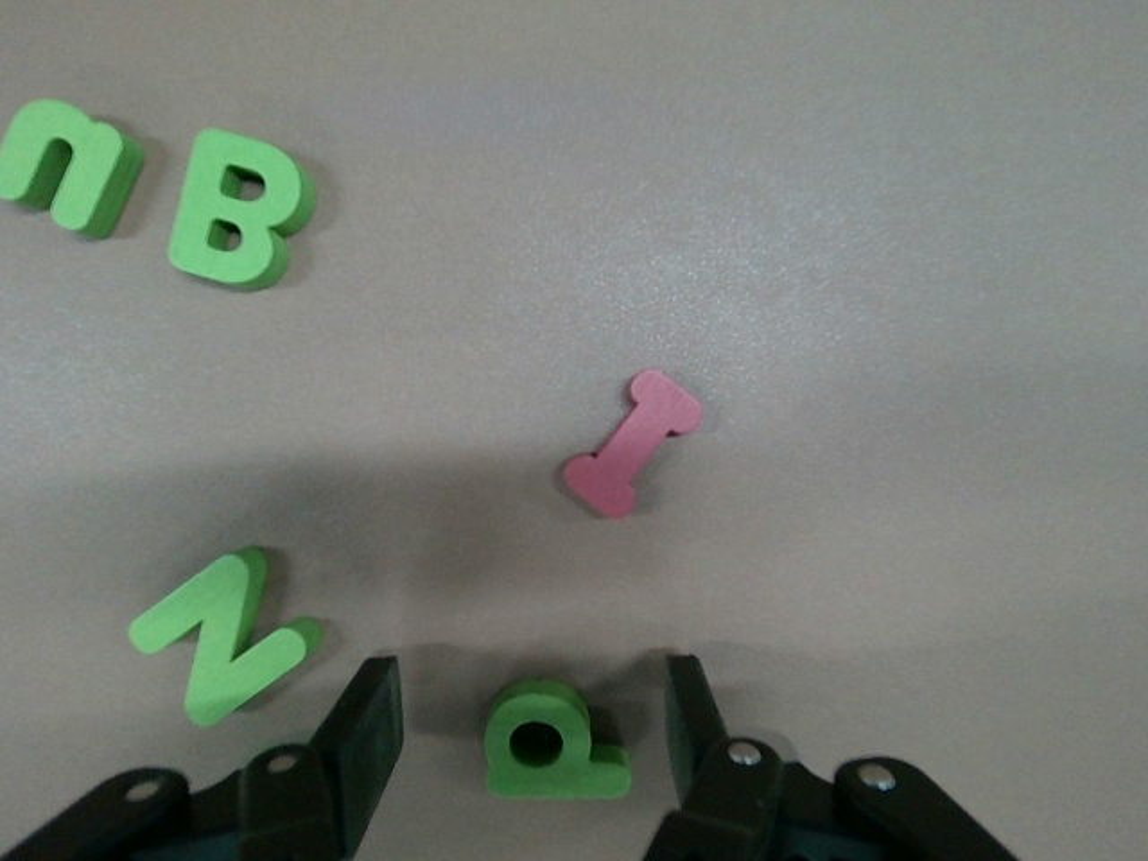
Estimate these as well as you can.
I need the width of the green letter at x=212, y=214.
a. 2.5 cm b. 3.9 cm c. 5.9 cm
Answer: a.
Along the viewing direction, how far away is the green letter at x=212, y=214?
a. 8.4 cm b. 14.7 cm c. 4.8 cm
Answer: b.
